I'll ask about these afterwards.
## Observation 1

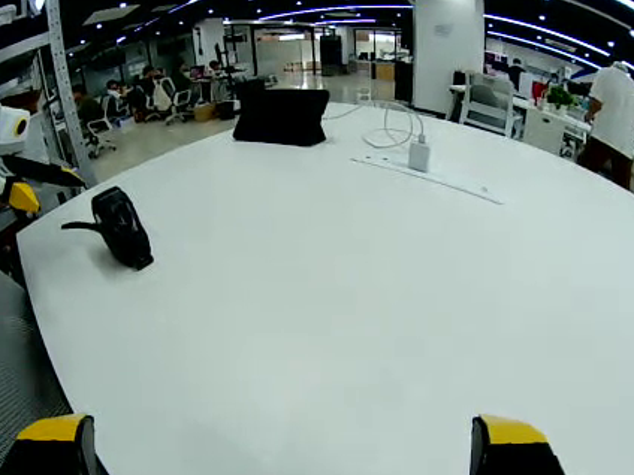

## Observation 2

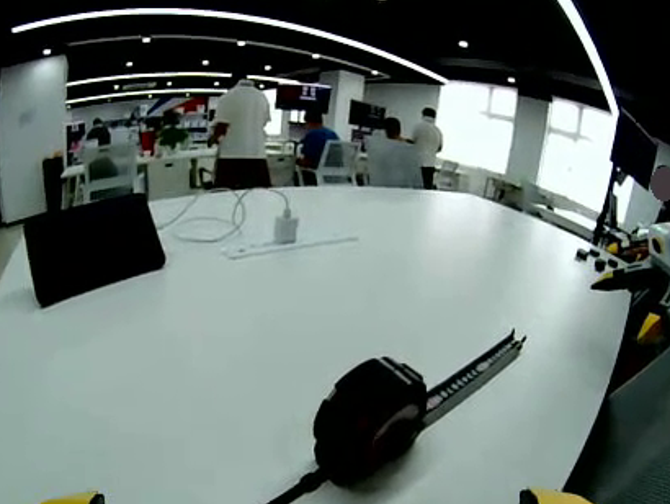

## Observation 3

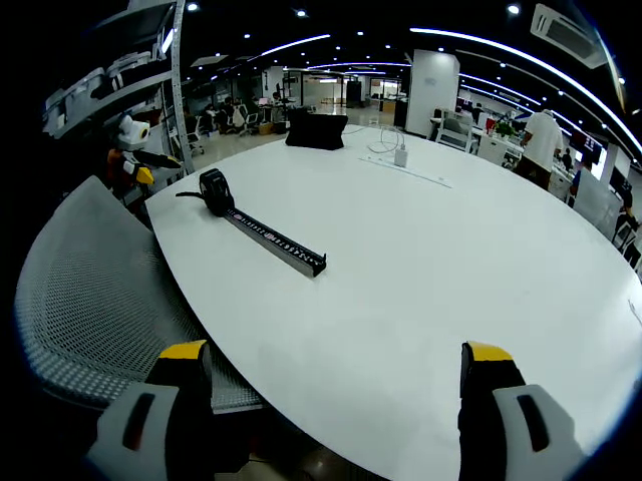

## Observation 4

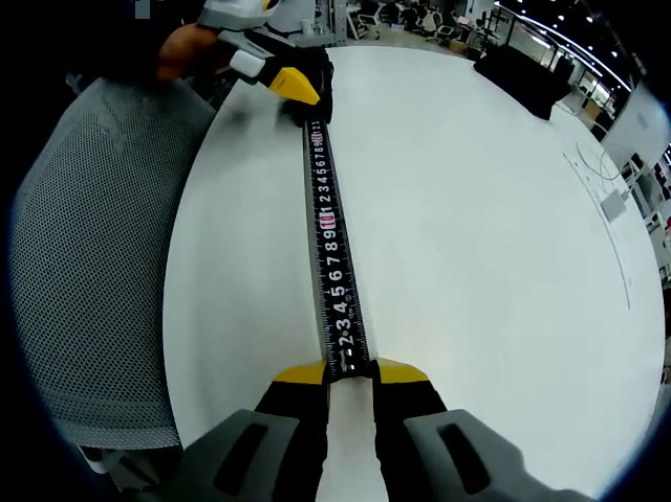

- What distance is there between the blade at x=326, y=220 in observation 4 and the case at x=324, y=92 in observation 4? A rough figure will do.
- 14cm.
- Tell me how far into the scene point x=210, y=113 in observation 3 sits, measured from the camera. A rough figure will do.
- 408cm.
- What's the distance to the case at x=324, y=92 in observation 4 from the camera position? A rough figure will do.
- 18cm.
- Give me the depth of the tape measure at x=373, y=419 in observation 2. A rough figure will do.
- 19cm.
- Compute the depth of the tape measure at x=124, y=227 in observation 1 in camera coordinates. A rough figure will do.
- 31cm.
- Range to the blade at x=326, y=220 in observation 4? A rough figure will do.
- 15cm.
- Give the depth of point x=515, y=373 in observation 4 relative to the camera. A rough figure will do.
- 11cm.
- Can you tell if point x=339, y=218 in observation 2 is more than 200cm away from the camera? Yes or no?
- No.
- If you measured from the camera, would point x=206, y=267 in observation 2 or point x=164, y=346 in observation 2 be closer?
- Point x=164, y=346 in observation 2.
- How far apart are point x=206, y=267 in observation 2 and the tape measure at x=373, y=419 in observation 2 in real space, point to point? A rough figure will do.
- 44cm.
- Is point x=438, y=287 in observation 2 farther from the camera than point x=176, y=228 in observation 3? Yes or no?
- Yes.
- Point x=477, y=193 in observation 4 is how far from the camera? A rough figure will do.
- 17cm.
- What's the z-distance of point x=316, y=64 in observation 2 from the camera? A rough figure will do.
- 636cm.
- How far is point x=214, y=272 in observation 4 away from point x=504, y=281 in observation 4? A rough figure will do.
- 22cm.
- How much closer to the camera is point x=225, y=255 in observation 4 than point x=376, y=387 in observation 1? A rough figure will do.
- 6cm.
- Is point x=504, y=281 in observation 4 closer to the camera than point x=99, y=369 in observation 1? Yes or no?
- Yes.
